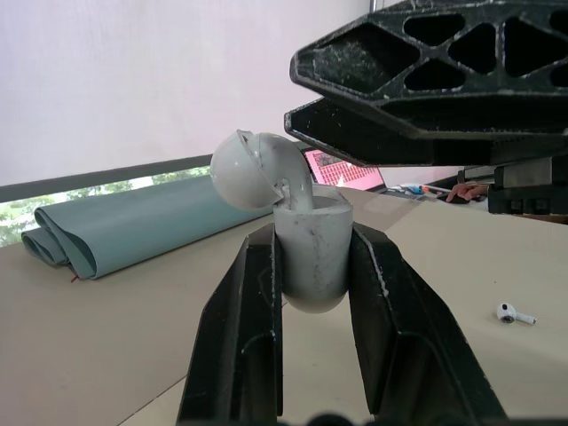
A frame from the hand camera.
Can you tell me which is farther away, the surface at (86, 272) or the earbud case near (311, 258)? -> surface at (86, 272)
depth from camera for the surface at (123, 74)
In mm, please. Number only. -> 715
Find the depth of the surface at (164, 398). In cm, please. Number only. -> 22.8
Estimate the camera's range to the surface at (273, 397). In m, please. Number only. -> 0.062
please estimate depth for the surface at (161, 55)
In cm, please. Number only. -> 76.6
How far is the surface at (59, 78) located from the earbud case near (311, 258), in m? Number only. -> 0.740
